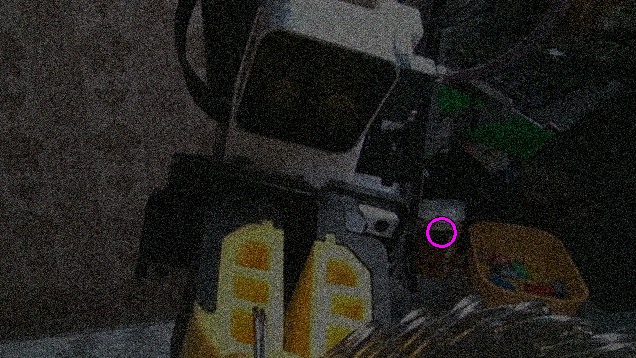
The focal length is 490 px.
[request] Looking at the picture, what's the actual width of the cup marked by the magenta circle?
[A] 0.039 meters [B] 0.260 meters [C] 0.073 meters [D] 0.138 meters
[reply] [C] 0.073 meters
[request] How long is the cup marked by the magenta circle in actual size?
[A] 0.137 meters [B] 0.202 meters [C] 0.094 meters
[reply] [A] 0.137 meters
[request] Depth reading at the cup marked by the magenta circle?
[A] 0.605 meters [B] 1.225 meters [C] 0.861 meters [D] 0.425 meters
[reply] [C] 0.861 meters
